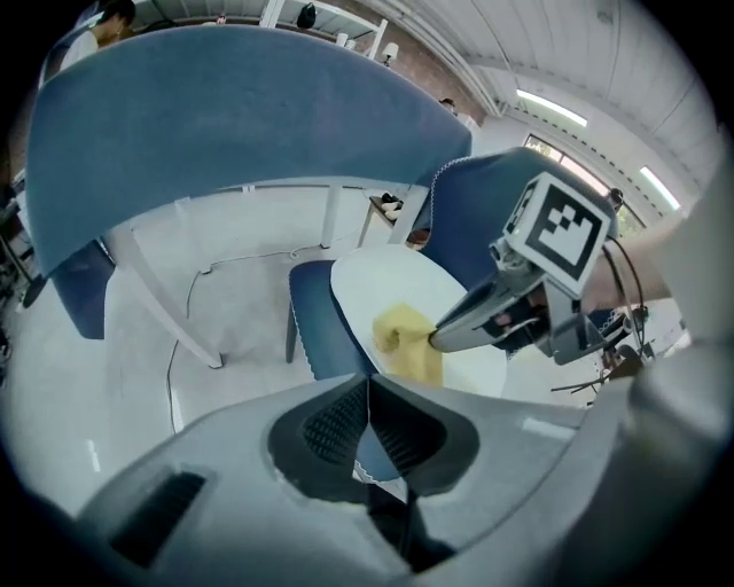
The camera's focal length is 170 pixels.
depth from camera for point (321, 303)
Use centimeters.
approximately 28.3 centimeters
Does point (356, 380) fall at a range of less than 20 centimeters from the camera? Reply YES or NO.
YES
What's the depth to the seat @ (395, 287) (centimeters)?
approximately 34.5 centimeters
I'm checking: point (274, 153) further than 40 centimeters from the camera? Reply YES or NO.
NO
Tell me how far it is between the cloth @ (412, 341) and the seat @ (395, 287). Use centimeters.
approximately 16.6 centimeters
How much distance separates the camera from the cloth @ (412, 341) (centimeters)?
approximately 19.2 centimeters
Point (250, 344) is how far from the camera (centimeters)?
approximately 59.3 centimeters
What depth would a depth sensor at the camera report for point (303, 396) (centimeters)?
approximately 7.5 centimeters
